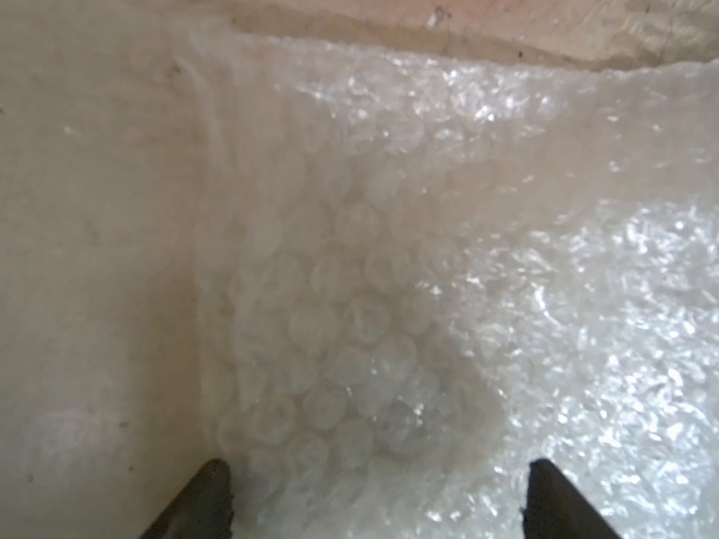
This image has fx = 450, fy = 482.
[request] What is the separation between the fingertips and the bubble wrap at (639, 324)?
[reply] 3.2 inches
